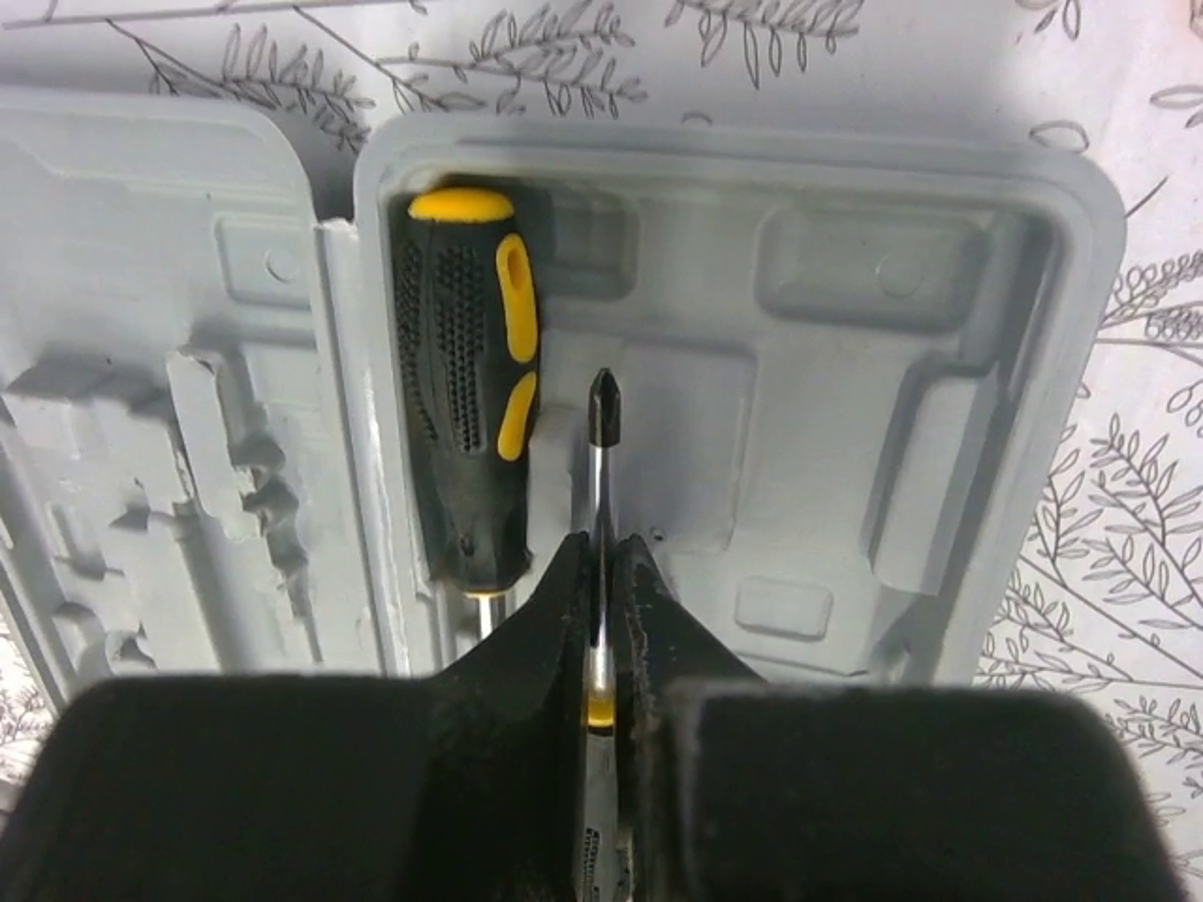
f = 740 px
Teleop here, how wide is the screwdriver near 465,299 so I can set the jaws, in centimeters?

2.5 centimetres

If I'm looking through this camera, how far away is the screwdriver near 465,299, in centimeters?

12.5 centimetres

